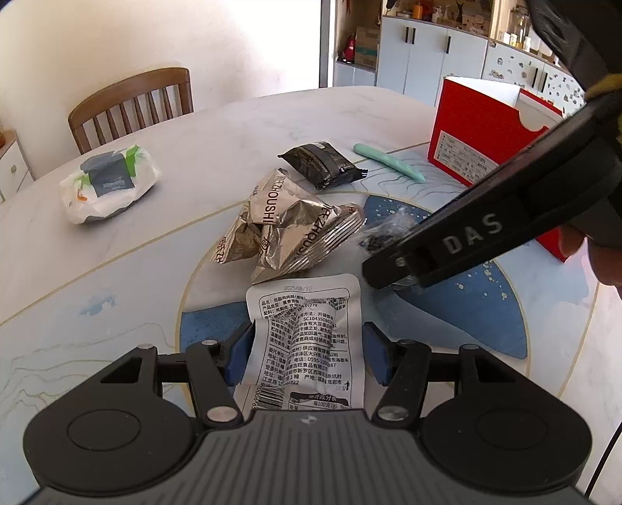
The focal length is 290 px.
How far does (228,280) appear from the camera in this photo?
0.19m

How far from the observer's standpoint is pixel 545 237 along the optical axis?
216 millimetres

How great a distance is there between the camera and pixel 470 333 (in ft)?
0.54

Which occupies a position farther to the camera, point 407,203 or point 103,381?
point 407,203

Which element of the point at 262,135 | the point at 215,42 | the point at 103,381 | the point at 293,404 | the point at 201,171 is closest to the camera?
the point at 103,381

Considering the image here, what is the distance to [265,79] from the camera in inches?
40.15

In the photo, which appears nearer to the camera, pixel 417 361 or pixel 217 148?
pixel 417 361

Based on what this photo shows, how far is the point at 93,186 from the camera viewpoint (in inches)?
8.82

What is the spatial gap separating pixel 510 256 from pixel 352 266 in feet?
0.50

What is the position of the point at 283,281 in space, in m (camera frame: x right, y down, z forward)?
(-0.014, 0.015, 0.168)

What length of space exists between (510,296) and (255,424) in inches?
8.37

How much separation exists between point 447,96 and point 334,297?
0.832 ft

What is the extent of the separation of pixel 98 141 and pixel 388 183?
3.079ft

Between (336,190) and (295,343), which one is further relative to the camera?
(336,190)

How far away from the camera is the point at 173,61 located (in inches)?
30.49

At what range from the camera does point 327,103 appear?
0.45m

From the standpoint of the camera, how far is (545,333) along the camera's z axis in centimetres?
15.9

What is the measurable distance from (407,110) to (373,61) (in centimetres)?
224.3

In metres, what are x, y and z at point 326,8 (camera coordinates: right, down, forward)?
(0.195, -2.476, 2.105)

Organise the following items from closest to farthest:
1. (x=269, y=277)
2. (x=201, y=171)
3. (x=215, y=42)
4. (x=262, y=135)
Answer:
(x=269, y=277) → (x=201, y=171) → (x=262, y=135) → (x=215, y=42)

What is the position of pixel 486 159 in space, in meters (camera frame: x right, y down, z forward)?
(0.186, -0.100, 0.247)

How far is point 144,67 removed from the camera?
726 millimetres

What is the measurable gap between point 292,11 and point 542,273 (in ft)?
4.01
